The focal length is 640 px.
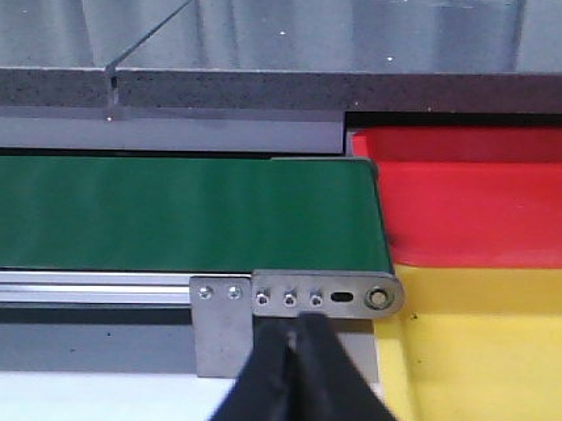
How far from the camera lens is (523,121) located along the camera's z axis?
0.615 meters

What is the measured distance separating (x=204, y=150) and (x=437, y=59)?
0.814 ft

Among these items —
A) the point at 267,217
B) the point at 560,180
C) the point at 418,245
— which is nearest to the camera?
the point at 267,217

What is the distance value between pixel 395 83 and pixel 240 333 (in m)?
0.320

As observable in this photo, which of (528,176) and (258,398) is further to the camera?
(528,176)

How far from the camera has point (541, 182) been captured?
58.9 centimetres

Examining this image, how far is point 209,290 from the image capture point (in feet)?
1.138

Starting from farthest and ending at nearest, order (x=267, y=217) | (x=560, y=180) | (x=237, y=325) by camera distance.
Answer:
(x=560, y=180) > (x=267, y=217) > (x=237, y=325)

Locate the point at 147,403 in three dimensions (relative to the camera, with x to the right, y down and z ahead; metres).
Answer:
(-0.073, 0.105, 0.360)

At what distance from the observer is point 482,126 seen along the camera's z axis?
2.011 feet

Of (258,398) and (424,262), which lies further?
(424,262)

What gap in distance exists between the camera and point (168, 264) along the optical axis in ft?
1.159

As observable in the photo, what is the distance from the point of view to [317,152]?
648mm

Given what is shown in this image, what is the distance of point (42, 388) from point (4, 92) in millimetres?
356

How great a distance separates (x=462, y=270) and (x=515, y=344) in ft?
0.174

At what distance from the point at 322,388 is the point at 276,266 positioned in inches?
10.35

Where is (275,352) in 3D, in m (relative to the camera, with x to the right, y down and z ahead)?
(-0.001, 0.021, 0.097)

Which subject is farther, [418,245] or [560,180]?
[560,180]

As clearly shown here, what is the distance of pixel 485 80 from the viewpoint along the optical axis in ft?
1.904

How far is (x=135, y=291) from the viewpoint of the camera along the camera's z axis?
350mm

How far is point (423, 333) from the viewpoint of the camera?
403mm

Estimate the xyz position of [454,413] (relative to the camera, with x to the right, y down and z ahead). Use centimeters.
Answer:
(9.2, 10.7, 34.5)

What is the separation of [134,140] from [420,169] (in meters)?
0.286
